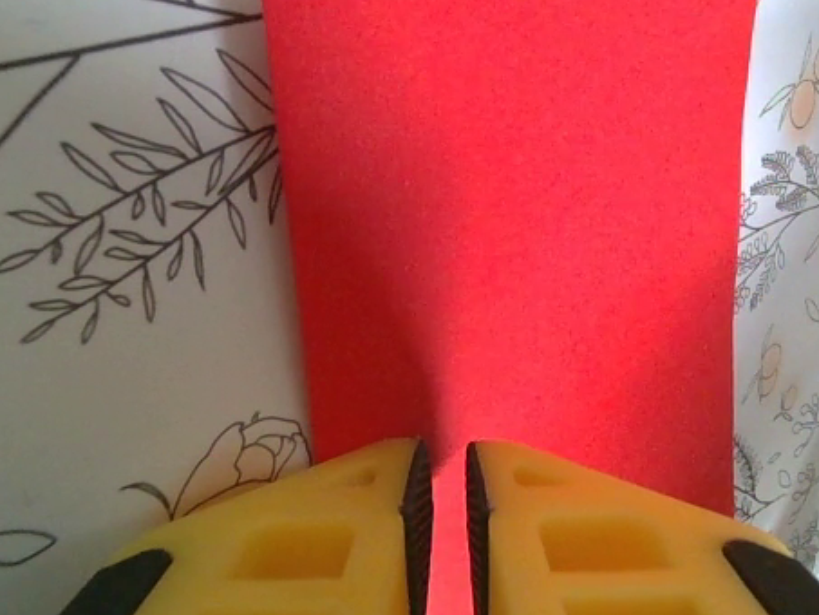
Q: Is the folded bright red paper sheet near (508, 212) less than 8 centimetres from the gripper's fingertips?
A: Yes.
